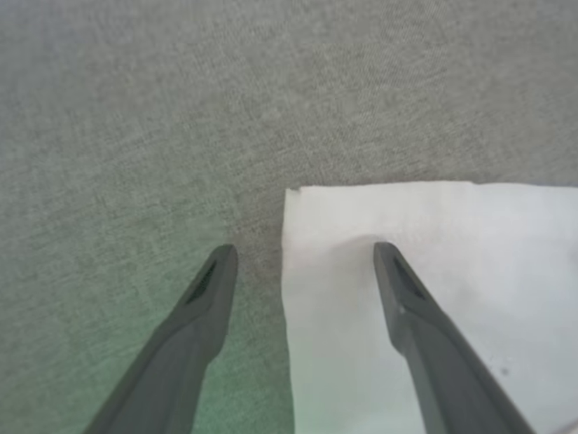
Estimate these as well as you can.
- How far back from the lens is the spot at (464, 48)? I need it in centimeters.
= 12.9
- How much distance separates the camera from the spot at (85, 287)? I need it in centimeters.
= 13.1
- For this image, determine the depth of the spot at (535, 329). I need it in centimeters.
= 11.9
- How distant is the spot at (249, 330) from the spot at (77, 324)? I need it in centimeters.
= 6.3
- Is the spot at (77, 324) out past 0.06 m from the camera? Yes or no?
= yes
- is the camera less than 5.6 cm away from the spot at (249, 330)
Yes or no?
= no
